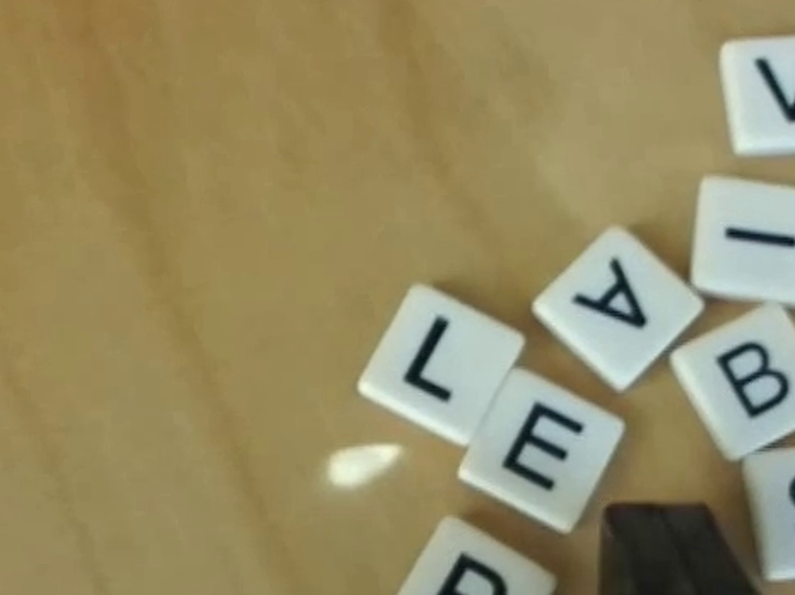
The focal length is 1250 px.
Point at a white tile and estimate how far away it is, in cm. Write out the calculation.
Location: (618, 305)
Edge pixels: (572, 261), (662, 351)
Size in the image = sqrt((662 - 572)**2 + (351 - 261)**2) = 127 px
True size ~ 1.9 cm
Depth = focal length * true size / size in the image = 1250 * 1.9 / 127 = 18.7 cm
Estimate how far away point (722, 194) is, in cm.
19.1
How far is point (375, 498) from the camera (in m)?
0.182
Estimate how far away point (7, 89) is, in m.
0.194
